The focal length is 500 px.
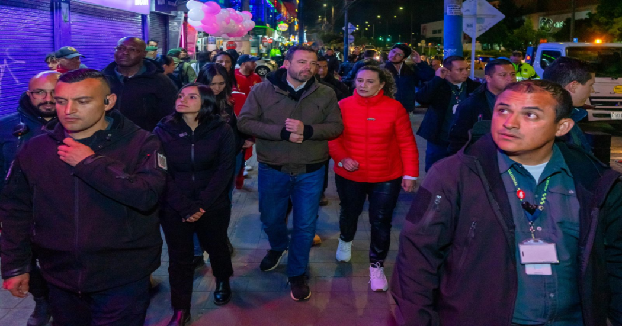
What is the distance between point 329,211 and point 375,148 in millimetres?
2580

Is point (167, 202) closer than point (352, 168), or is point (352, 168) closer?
point (167, 202)

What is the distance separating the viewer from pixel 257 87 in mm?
4434

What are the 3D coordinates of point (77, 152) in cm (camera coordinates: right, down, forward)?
(-112, -5, 241)

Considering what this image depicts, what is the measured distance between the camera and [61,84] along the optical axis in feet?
8.49

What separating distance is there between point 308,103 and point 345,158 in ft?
1.94

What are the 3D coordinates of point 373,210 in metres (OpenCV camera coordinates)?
(0.57, 0.43, 4.57)

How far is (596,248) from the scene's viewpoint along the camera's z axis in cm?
207

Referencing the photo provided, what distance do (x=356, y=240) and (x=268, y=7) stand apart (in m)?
62.1

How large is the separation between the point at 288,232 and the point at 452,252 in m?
4.01

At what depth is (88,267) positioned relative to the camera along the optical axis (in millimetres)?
2594

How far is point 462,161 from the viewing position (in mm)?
2158

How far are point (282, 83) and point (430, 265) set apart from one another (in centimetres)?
257

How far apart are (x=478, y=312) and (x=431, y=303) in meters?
0.20

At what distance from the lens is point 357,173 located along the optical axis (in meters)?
4.52

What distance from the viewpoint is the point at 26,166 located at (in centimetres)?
262

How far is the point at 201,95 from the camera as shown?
3969mm

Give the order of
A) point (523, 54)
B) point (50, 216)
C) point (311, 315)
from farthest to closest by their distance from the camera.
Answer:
point (523, 54) → point (311, 315) → point (50, 216)

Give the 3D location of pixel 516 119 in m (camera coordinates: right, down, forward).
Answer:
(0.87, -0.18, 2.14)

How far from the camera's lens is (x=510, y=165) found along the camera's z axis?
219 cm

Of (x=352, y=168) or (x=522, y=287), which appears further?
(x=352, y=168)

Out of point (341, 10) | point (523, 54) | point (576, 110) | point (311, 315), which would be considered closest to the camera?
point (576, 110)

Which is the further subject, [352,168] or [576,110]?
[352,168]
